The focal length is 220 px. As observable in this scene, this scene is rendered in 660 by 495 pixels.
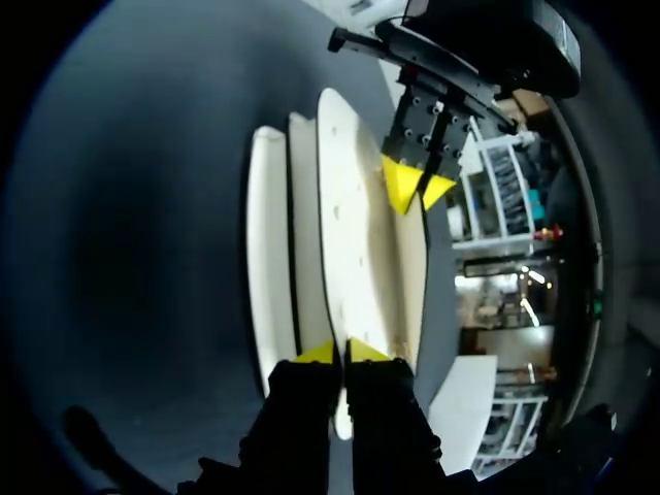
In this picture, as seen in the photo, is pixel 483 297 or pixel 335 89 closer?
pixel 335 89

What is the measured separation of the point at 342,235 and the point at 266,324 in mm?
73

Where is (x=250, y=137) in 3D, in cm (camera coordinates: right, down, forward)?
(-6.7, -8.9, 13.6)

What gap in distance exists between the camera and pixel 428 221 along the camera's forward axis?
17.27 inches

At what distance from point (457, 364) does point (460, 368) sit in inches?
1.20

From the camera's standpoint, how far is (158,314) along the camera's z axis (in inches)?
3.25

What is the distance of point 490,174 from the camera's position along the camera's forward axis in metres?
1.990

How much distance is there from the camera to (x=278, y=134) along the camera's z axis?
0.495ft

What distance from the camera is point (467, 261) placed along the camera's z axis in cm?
226.9

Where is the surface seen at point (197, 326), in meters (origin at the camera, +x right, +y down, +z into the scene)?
(-0.080, 0.039, 0.100)

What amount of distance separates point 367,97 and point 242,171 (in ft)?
0.977

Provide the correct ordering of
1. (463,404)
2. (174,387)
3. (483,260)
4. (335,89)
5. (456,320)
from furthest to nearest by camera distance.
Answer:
1. (483,260)
2. (456,320)
3. (463,404)
4. (335,89)
5. (174,387)

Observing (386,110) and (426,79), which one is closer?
(426,79)

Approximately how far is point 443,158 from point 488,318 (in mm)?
4140

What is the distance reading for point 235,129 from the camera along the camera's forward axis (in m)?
0.126

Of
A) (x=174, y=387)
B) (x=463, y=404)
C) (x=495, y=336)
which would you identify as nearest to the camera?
(x=174, y=387)

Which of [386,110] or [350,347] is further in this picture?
[386,110]

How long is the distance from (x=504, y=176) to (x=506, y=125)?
2.616m

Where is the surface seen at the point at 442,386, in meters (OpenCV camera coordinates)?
(0.264, 0.333, 0.449)

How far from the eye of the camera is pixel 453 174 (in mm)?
138

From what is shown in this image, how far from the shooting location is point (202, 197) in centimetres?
10.9

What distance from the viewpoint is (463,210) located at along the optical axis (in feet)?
7.585

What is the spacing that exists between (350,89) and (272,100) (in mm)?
175
